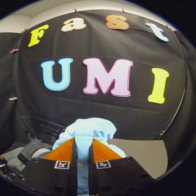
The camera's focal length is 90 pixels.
<question>How far from the camera would you say the light blue shirt at (88, 129) is?</question>
<answer>Around 137 millimetres.</answer>
<question>Tell me how far into the scene the washing machine at (35, 152) sits, measured from the camera.</question>
<answer>About 418 millimetres from the camera.</answer>
<question>Which of the two, the spot at pixel (56, 57) or the spot at pixel (62, 160), is further from the camera?</question>
<answer>The spot at pixel (56, 57) is farther.</answer>
<question>From the camera, how far is the spot at pixel (106, 73)?</question>
<answer>619 millimetres or so.</answer>
<question>what is distance of the spot at pixel (98, 164) to the camera</question>
<answer>The spot at pixel (98, 164) sits about 60 millimetres away.</answer>
